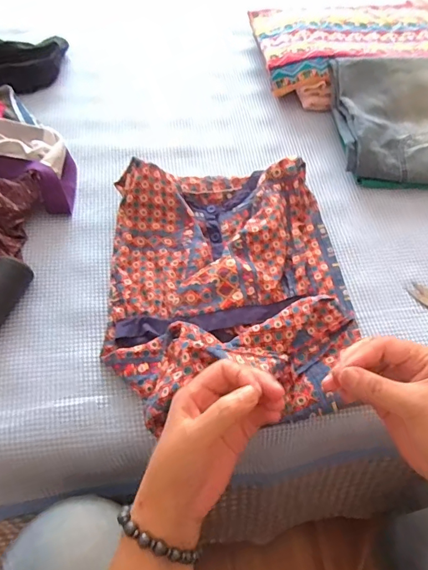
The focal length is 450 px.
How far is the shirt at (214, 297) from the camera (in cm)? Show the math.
Edges: (157, 166), (157, 436)
Actual span ≈ 31.5 cm
Span in the image = 436 − 166 = 270 px
Depth = focal length × actual span / span in the image = 450 × 31.5 / 270 = 52.5 cm
